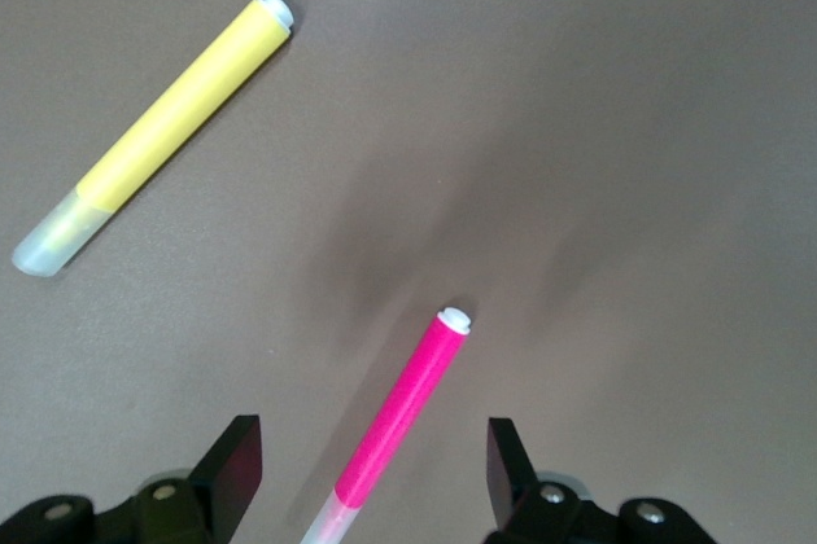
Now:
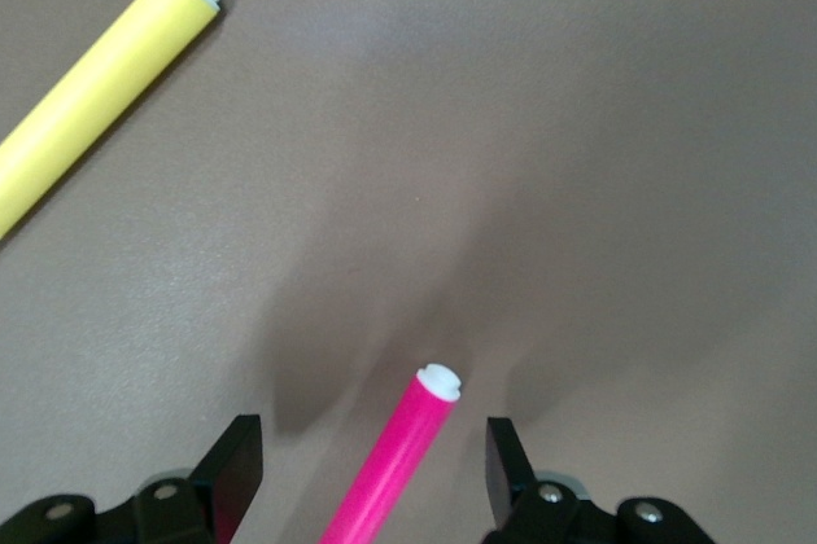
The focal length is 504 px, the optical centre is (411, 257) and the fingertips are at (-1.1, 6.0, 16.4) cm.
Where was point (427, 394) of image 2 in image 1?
[444, 330]
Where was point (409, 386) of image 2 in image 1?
[429, 326]
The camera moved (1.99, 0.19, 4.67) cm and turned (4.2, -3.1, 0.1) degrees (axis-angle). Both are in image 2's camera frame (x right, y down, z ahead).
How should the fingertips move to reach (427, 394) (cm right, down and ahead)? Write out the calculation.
In image 1: (444, 330)
Lens distortion: small
Without the rotation = (444, 330) rotated by (-4.2, 3.1, -0.1) degrees = (472, 369)
Disparity in x = 472 - 427 = 45 px
Pixels from centre = 472 - 411 = 61 px
Depth = (focal length * move right - pixels from centre * move ahead) / disparity = (504 * 1.99 - 61 * 4.67) / 45 = (1002.96 - 284.87) / 45 = 718.09 / 45 = 16.0 cm
Right of the camera = (x - centre x) * depth / focal length = (427 - 411) * 16.0 / 504 = 0.5 cm
Down from the camera = (y - centre y) * depth / focal length = (394 - 257) * 16.0 / 504 = 4.3 cm
Offset = (right, down, depth) - fingertips = (0.5, 4.3, 16.0) - (-1.1, 6.0, 16.4) = (1.6, -1.7, -0.4) cm
Between the fingers? maybe
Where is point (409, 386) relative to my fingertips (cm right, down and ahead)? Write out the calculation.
In image 1: (429, 326)
Lens distortion: small
Without the rotation = (429, 326) rotated by (-4.2, 3.1, -0.1) degrees = (457, 364)
Disparity in x = 457 - 409 = 48 px
Pixels from centre = 457 - 411 = 46 px
Depth = (focal length * move right - pixels from centre * move ahead) / disparity = (504 * 1.99 - 46 * 4.67) / 48 = (1002.96 - 214.82) / 48 = 788.14 / 48 = 16.4 cm
Right of the camera = (x - centre x) * depth / focal length = (409 - 411) * 16.4 / 504 = -0.1 cm
Down from the camera = (y - centre y) * depth / focal length = (386 - 257) * 16.4 / 504 = 4.2 cm
Offset = (right, down, depth) - fingertips = (-0.1, 4.2, 16.4) - (-1.1, 6.0, 16.4) = (1.0, -1.8, 0.0) cm
Between the fingers? maybe
